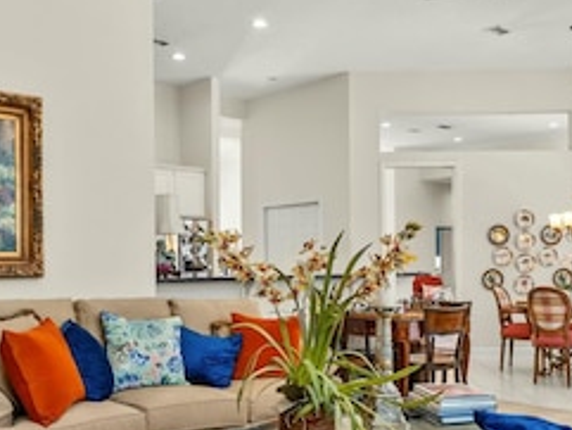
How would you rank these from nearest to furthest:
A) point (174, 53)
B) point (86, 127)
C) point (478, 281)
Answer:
1. point (86, 127)
2. point (174, 53)
3. point (478, 281)

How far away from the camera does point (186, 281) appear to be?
18.9 ft

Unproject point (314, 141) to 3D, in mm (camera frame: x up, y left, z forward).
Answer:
(855, -351, 8710)

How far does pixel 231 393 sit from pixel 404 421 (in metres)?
1.25

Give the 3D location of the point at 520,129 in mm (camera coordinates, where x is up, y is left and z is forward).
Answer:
(1260, -3514, 10870)

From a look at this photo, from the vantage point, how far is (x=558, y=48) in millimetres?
7453

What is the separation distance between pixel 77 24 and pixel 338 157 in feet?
14.8

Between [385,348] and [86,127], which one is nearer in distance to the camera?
[385,348]

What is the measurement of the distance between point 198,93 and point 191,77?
20 centimetres

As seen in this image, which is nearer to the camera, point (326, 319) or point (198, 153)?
point (326, 319)

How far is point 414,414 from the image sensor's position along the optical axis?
9.72ft

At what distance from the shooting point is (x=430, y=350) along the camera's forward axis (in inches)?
215

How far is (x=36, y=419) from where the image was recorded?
3068 mm

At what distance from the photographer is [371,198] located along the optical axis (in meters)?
8.21

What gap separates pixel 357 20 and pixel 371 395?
457 cm

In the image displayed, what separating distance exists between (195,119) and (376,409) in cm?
590

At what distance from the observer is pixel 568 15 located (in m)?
6.45

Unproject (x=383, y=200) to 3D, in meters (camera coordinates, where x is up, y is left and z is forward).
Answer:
(0.15, -1.14, 8.46)

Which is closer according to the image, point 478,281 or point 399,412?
point 399,412

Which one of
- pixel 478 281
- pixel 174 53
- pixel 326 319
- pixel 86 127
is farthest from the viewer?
pixel 478 281

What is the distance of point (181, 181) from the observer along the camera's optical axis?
776cm

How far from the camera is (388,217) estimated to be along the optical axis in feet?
29.5

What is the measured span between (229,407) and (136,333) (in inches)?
24.1
